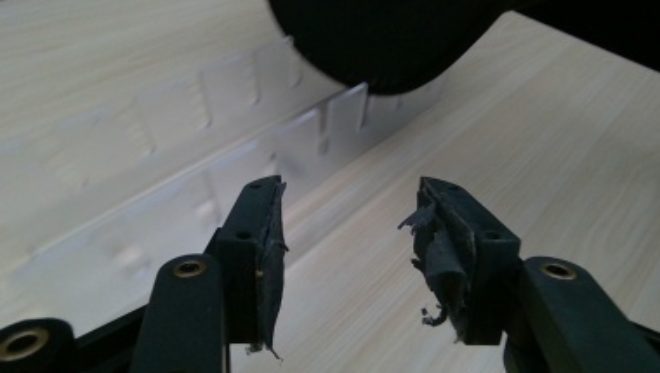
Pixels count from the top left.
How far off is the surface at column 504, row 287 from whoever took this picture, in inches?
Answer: 3.0in
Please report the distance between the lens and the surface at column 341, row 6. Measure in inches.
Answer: 8.0in
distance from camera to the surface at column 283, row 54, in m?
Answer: 0.243m
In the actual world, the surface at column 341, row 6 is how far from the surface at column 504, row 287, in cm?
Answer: 17.6cm
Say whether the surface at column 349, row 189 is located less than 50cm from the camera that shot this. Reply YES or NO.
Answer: YES
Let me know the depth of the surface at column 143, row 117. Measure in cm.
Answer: 19.4cm
